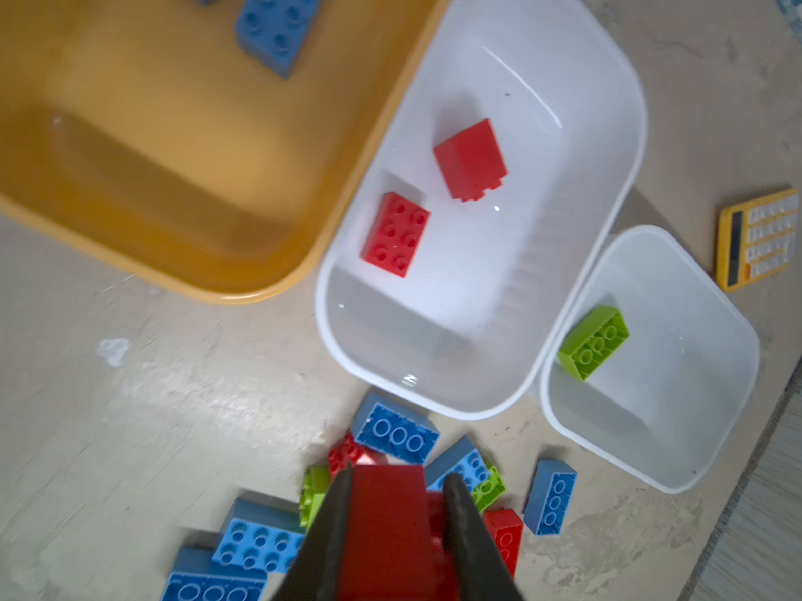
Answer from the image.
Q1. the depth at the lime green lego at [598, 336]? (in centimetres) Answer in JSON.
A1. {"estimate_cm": 31.2}

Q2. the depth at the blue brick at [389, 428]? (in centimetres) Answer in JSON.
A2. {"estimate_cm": 26.2}

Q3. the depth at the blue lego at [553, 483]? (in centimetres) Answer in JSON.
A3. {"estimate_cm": 33.2}

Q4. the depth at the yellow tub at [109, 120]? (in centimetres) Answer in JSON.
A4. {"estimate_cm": 19.2}

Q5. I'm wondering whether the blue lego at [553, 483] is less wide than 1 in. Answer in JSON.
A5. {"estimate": false}

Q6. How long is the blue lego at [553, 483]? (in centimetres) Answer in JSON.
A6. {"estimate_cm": 7.3}

